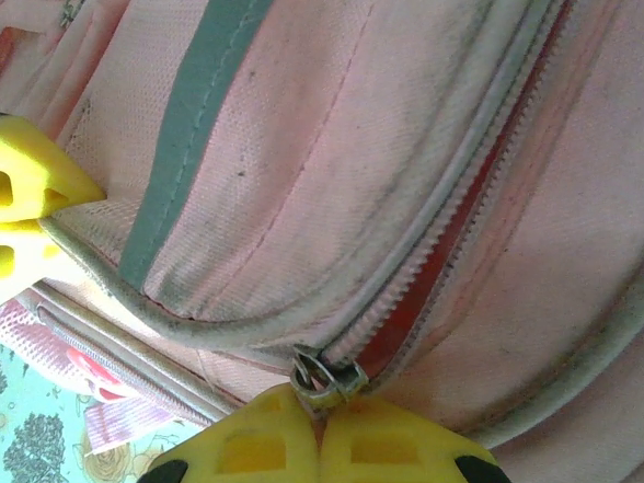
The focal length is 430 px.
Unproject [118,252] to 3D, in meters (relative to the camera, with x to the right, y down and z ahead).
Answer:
(-0.051, 0.003, 0.107)

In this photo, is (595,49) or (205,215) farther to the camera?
(205,215)

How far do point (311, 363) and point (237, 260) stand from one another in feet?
0.091

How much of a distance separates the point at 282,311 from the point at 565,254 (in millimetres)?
53

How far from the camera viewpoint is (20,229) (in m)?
0.116

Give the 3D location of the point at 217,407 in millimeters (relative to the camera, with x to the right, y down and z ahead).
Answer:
(-28, 45, 115)

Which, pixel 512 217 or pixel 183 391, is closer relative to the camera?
pixel 512 217

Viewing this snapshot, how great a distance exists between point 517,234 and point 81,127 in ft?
0.471

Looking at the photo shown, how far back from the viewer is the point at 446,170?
7.2cm

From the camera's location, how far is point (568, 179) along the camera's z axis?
7.7cm

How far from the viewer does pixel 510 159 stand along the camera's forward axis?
0.076 metres

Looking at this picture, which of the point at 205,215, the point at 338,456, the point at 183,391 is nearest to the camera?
the point at 338,456

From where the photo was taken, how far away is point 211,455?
64 mm

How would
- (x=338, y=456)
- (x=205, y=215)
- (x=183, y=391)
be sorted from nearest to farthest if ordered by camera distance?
(x=338, y=456) < (x=205, y=215) < (x=183, y=391)

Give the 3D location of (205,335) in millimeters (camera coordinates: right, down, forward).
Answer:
(-24, 19, 87)

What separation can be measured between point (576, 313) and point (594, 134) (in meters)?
0.032

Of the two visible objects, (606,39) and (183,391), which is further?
(183,391)

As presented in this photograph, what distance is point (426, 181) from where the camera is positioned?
7.2 centimetres

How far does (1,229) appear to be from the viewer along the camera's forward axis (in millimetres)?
113

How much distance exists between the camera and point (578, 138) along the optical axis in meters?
0.077

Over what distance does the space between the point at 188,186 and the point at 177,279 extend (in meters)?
0.021

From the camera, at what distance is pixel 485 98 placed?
7.0 cm

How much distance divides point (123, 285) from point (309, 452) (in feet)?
0.205
